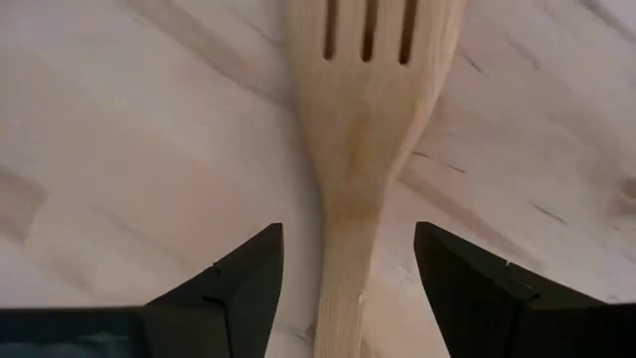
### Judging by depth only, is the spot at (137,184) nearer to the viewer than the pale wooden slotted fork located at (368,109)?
No.

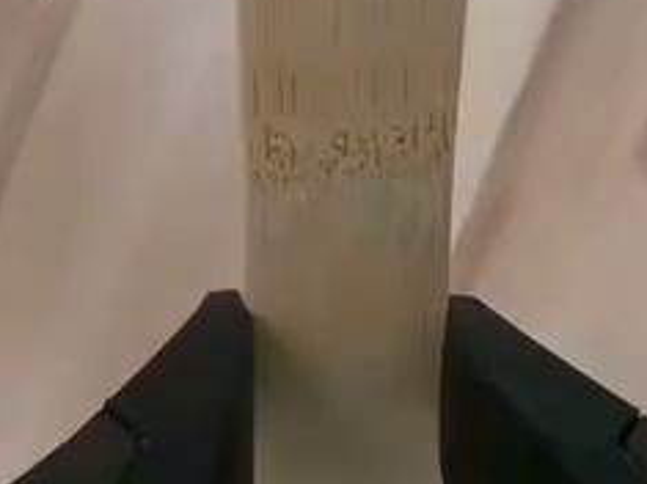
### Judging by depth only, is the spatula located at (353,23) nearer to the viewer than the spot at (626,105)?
Yes.

